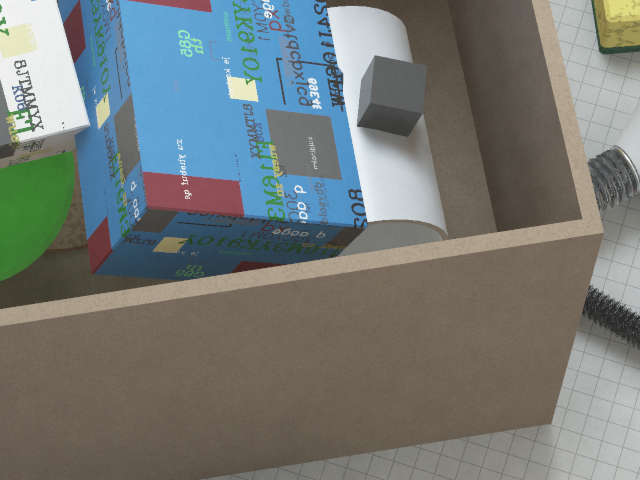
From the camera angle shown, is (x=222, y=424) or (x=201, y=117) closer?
(x=201, y=117)

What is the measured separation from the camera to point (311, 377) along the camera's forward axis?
81.9 cm

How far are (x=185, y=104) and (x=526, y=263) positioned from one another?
141 millimetres

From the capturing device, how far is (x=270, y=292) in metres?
0.728

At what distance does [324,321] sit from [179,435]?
0.125m

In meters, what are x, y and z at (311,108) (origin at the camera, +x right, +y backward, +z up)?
(-0.003, -0.786, 0.051)

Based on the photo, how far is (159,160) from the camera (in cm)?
74.0

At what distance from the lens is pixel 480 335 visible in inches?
31.69

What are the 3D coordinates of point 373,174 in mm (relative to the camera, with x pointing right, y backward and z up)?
(24, -897, 29)

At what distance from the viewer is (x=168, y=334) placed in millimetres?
750

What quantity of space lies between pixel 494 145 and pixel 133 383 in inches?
8.99

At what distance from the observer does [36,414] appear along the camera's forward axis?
80.7 cm

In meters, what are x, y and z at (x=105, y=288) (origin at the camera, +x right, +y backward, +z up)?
(-0.102, -0.956, -0.023)

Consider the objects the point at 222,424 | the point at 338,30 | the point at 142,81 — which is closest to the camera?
the point at 142,81

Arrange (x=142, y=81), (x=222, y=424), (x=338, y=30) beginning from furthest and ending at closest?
(x=338, y=30) → (x=222, y=424) → (x=142, y=81)

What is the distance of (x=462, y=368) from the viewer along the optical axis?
83.8 centimetres

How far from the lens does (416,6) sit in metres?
1.014

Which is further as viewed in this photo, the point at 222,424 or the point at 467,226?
the point at 467,226

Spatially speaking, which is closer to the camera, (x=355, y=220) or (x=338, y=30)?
(x=355, y=220)

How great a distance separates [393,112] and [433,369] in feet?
0.409

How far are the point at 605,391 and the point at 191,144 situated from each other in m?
0.279

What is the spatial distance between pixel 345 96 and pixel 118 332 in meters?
0.216

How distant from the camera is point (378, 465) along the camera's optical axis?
923 mm
